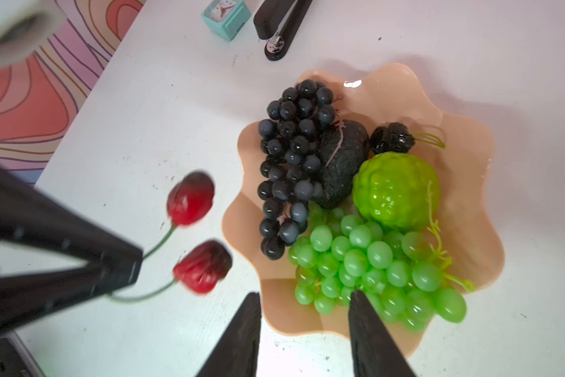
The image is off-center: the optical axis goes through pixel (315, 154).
[request] Camera-frame coordinates of the bumpy lime-green ball (x right, y up, z backward), in centimetres?
[reply] (7.3, -1.5, -21.0)
[request] Compute the position of the black stapler relative to the camera in centimetres. Axis convention: x right, y up, z backward.
[reply] (-3.6, 18.5, -36.0)
